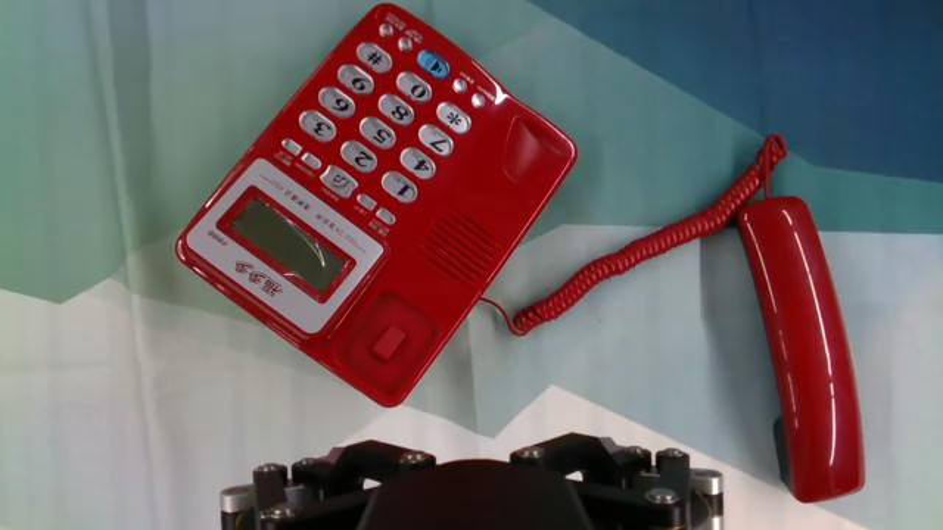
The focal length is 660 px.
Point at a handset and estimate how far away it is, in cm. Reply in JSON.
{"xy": [819, 446], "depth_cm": 41.5}
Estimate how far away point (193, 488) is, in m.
0.443
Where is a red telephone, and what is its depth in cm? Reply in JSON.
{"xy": [358, 227], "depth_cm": 39.2}
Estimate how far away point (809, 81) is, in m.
0.445
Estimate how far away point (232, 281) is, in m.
0.378
